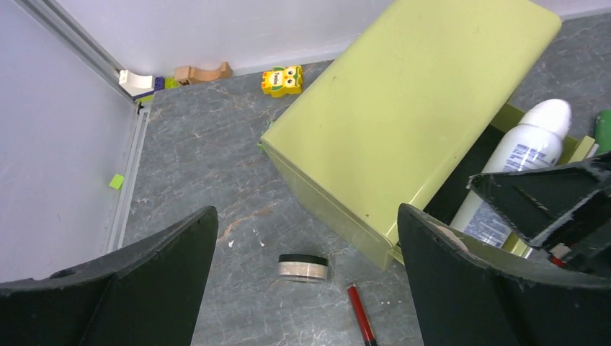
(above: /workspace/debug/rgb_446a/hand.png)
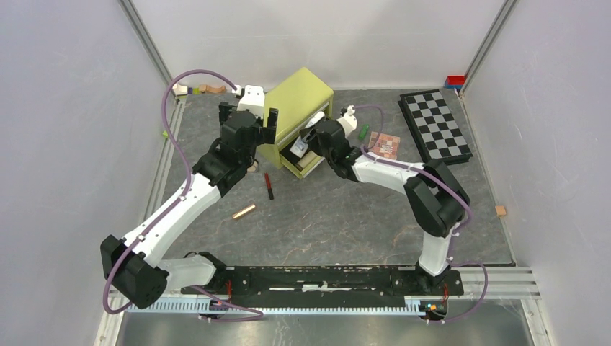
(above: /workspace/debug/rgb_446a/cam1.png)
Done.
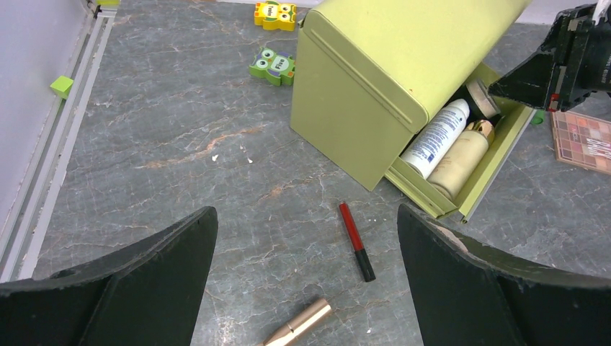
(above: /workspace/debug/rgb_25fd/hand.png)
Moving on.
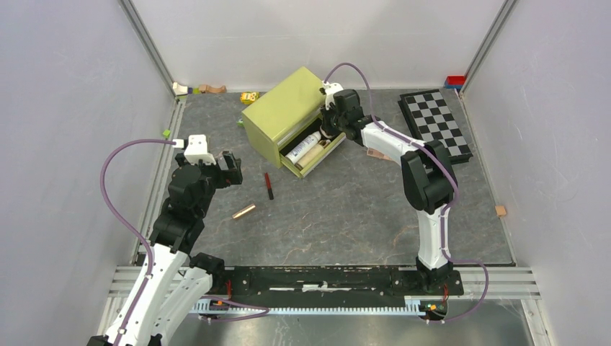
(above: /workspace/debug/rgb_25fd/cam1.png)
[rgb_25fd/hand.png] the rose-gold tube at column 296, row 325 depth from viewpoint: 13.0 in
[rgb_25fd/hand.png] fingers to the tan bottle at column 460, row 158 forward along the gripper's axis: 7.5 in
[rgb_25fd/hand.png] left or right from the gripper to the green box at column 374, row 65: Right
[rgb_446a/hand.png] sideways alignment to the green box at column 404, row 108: Right by 3.3 in
